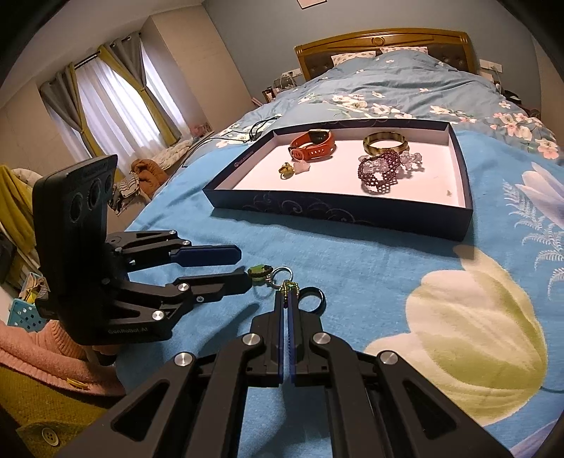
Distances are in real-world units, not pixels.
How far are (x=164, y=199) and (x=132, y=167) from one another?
201.4 centimetres

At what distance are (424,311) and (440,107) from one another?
0.882 meters

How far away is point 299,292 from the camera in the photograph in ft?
0.496

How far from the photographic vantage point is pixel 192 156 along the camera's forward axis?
936 mm

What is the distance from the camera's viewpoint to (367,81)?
0.765m

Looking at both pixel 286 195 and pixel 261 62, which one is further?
pixel 261 62

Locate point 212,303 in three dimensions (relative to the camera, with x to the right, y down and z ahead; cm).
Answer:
(-6.1, 5.2, 17.6)

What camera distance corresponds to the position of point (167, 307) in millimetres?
114

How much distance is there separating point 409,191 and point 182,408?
0.223 metres

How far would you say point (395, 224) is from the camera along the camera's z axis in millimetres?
152

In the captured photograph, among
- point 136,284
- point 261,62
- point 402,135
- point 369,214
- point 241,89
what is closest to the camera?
point 136,284

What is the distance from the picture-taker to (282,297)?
0.114 meters

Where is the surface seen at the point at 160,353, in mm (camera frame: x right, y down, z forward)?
(-112, 100, 156)

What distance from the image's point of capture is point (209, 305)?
0.176m

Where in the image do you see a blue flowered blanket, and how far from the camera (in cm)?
(387, 267), 14.0 cm

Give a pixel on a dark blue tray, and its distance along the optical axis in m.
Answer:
[338,208], 0.173 m

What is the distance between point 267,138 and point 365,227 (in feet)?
0.872

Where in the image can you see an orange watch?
(313,144)

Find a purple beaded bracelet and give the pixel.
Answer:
(381, 173)

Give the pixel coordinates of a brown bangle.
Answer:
(385,143)

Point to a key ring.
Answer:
(262, 272)

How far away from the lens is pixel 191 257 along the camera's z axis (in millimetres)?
170

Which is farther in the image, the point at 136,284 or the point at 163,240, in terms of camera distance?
the point at 163,240
